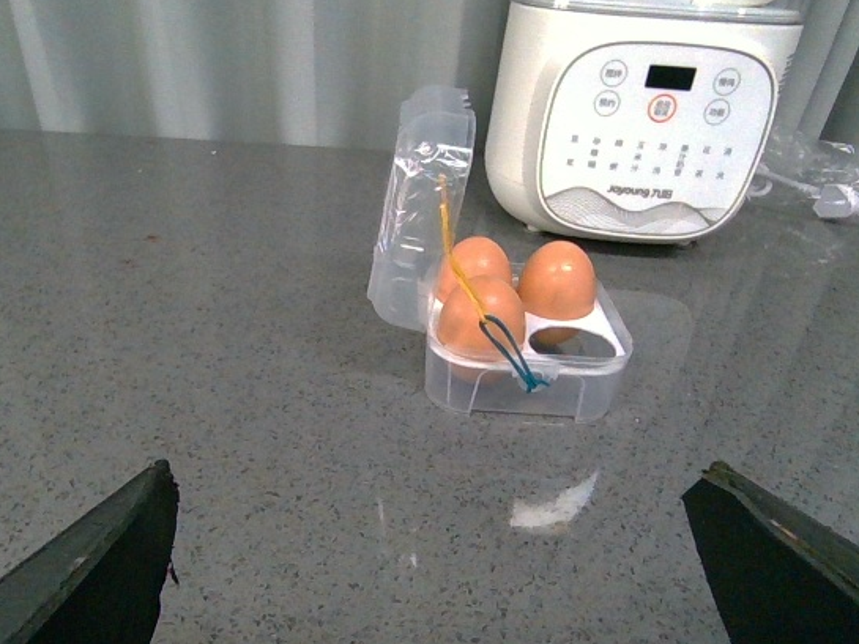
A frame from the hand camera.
[request] Can the hand, opened 0.73 inches, get around the top egg at 557,288?
[reply] no
[request] Work out which of the white kitchen machine at 640,74 and the top egg at 557,288 is closer to the camera. Tell me briefly.
[reply] The top egg, it seems.
